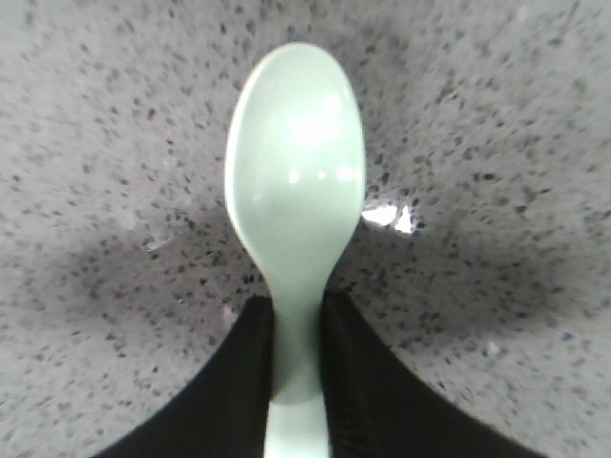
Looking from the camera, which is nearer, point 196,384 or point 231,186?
point 196,384

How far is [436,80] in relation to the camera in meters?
0.119

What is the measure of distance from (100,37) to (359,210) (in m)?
0.077

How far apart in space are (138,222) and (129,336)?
3.3 cm

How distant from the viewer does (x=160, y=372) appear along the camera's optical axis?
134mm

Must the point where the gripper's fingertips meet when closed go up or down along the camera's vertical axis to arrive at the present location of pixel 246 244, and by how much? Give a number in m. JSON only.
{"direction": "up", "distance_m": 0.021}

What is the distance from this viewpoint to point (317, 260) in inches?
4.59

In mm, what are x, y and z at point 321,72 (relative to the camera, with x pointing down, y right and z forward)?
(-33, 7, 114)

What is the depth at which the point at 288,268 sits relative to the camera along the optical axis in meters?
0.116

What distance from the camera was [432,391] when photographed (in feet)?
0.249

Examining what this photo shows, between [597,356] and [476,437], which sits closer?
[476,437]

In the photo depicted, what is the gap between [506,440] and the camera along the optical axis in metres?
0.062

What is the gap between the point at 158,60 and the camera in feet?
0.385

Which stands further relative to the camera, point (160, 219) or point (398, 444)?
point (160, 219)

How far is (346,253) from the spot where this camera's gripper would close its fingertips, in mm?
24

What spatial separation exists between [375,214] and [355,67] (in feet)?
0.125

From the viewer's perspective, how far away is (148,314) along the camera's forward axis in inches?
5.14

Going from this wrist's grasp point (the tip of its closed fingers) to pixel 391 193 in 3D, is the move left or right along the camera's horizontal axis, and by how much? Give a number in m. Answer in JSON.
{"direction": "right", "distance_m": 0.025}

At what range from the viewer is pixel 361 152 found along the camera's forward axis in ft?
0.383

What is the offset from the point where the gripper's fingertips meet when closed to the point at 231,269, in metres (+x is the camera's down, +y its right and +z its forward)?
(-0.014, -0.017, 0.008)

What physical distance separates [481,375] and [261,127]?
0.092m

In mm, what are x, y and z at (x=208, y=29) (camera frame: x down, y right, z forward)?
(-44, -21, 116)

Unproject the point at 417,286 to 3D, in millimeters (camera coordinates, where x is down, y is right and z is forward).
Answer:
(21, 34, 129)

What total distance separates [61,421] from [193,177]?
0.081 meters
